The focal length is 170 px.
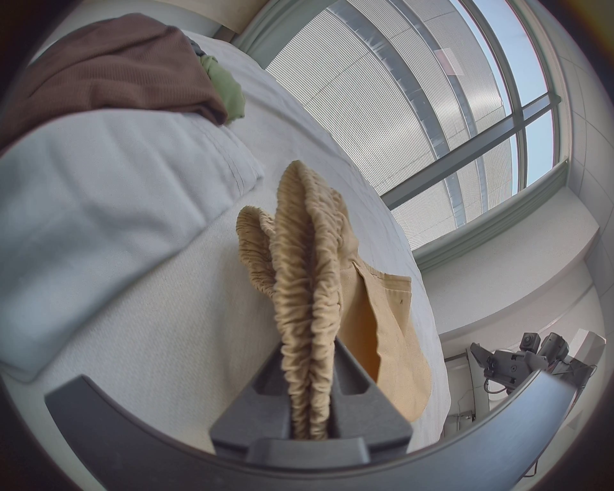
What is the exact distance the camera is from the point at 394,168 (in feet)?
3.833

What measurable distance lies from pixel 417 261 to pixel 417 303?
135.6cm

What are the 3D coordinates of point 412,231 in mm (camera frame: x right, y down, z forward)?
(1063, -144, 1508)

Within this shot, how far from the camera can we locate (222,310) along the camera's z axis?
9.4cm

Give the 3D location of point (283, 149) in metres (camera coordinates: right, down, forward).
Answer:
(-0.040, -0.166, 0.260)

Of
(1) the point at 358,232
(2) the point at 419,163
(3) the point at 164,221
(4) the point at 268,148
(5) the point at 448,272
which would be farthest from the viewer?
(5) the point at 448,272

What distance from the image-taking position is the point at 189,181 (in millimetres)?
87

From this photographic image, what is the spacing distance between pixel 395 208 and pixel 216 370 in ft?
5.130

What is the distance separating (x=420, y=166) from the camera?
1126 millimetres

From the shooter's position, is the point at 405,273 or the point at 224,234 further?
the point at 405,273

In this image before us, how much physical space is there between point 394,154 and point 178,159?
1.411m

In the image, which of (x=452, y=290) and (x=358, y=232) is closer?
(x=358, y=232)

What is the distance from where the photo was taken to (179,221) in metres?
0.083

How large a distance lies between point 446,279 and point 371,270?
1968 millimetres

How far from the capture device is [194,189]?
9.1 centimetres

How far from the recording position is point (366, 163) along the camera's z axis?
3.797 feet

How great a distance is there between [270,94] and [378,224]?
54.8 centimetres

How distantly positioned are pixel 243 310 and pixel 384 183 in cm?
147.9

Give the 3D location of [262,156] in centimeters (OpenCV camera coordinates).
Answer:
(-6.1, -12.1, 20.4)

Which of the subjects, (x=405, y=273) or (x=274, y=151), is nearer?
(x=274, y=151)

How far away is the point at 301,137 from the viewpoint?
0.371 metres

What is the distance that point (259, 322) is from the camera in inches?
4.26

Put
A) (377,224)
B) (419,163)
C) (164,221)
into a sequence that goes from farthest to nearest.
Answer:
1. (419,163)
2. (377,224)
3. (164,221)
